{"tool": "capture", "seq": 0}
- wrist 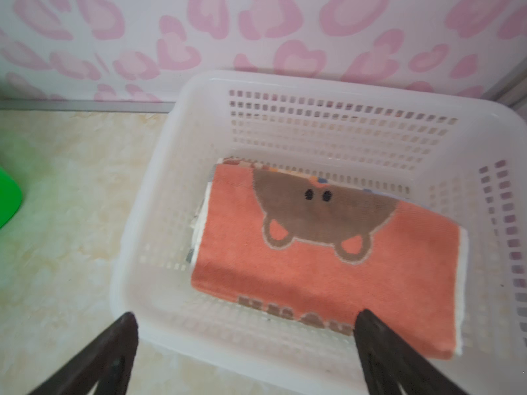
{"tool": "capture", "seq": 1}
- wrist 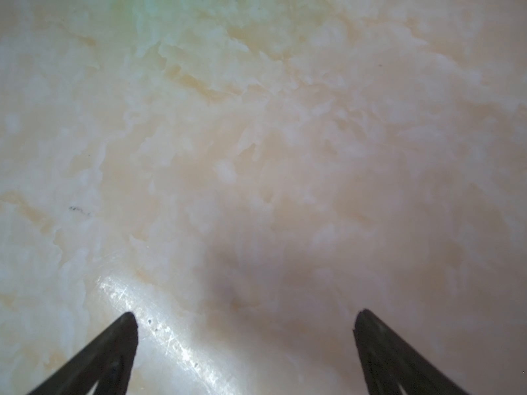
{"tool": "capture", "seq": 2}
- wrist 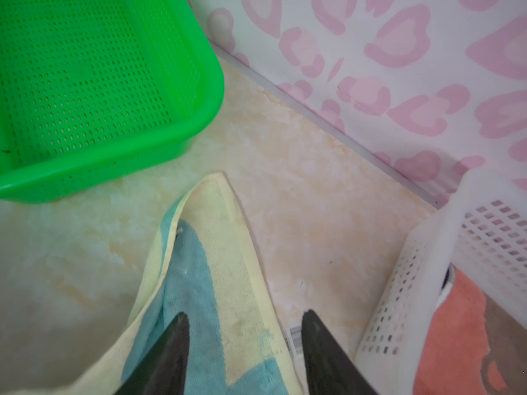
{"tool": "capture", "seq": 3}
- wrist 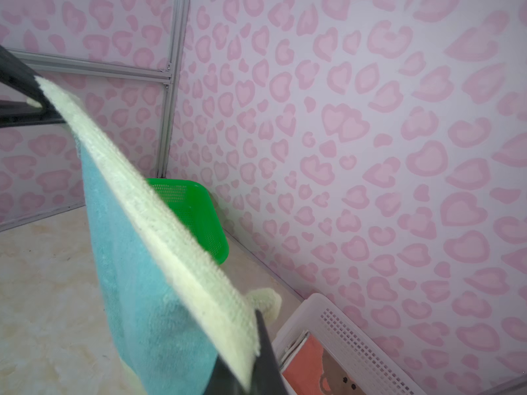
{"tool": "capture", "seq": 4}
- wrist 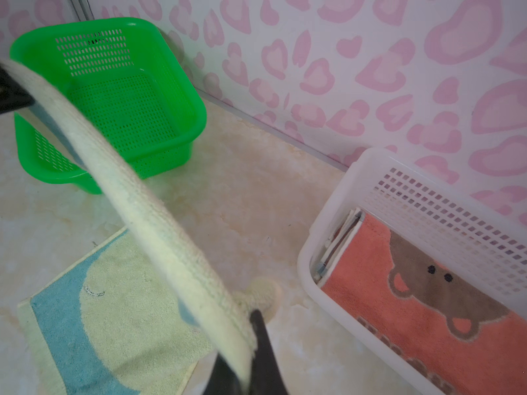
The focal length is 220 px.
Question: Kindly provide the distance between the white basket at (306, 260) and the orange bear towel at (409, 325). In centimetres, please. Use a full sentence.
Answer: In the real scene, the white basket at (306, 260) and the orange bear towel at (409, 325) are separated by 17.0 cm, point to point.

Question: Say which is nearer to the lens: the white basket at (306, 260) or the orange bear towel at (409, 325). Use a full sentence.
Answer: In this photo, of the white basket at (306, 260) and the orange bear towel at (409, 325), the one closer to the camera is the white basket.

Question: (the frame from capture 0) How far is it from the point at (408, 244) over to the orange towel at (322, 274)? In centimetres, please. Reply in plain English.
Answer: Straight-line distance, the point at (408, 244) to the orange towel at (322, 274): 8.4 cm.

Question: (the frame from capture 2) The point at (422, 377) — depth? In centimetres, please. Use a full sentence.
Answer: Measured from the camera, the point at (422, 377) is 21.9 cm away.

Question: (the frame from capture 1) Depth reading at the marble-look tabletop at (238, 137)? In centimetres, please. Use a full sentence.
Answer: The camera depth at the marble-look tabletop at (238, 137) is 15.6 cm.

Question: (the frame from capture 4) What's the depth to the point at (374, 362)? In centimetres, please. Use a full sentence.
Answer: Seen from the camera, the point at (374, 362) lies at a depth of 32.1 cm.

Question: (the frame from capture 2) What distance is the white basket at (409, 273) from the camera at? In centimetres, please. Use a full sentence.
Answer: Measured from the camera, the white basket at (409, 273) is 25.1 cm away.

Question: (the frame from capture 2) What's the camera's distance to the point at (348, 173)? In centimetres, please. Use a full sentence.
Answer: The distance from the camera to the point at (348, 173) is 34.0 cm.

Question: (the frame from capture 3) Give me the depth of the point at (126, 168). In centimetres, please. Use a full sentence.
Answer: From the lens, the point at (126, 168) is about 10.7 cm away.

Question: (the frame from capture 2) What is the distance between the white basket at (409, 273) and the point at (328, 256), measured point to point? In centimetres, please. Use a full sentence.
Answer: Going straight from the white basket at (409, 273) to the point at (328, 256) covers 8.2 cm.

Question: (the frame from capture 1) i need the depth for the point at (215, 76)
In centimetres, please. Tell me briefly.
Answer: The depth of the point at (215, 76) is 16.4 cm.

